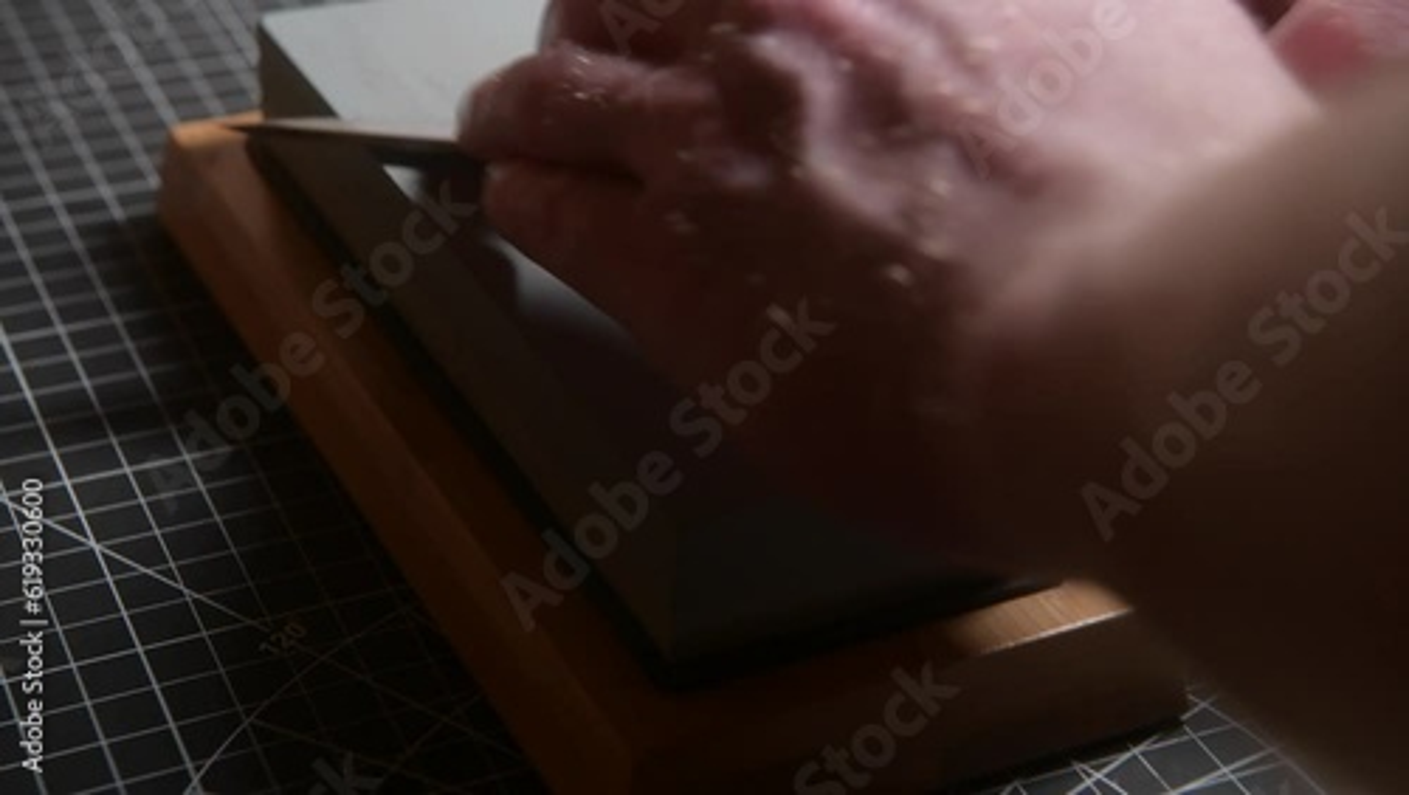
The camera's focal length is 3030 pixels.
the knife near (x=364, y=136) camera depth ... 80.0cm.
